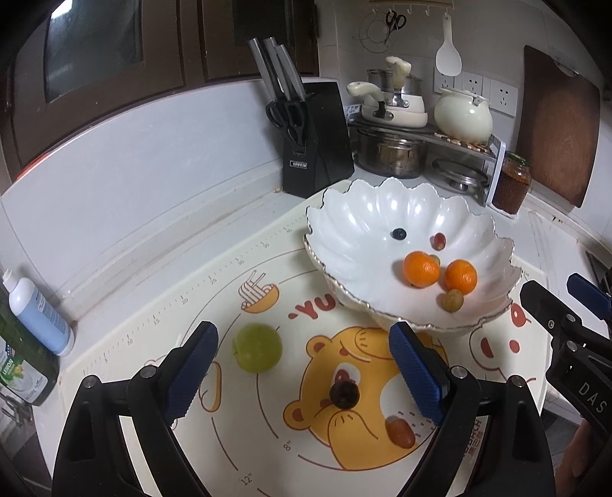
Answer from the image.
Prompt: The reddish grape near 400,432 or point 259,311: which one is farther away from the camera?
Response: Point 259,311

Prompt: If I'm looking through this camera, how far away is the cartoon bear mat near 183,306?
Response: Around 27.8cm

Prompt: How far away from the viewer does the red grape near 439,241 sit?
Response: Around 31.2cm

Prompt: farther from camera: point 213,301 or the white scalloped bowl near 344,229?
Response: The white scalloped bowl near 344,229

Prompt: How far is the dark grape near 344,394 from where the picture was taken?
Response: Around 17.1cm

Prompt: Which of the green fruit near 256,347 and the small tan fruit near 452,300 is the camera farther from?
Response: The small tan fruit

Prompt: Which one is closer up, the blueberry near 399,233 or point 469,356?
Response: Point 469,356

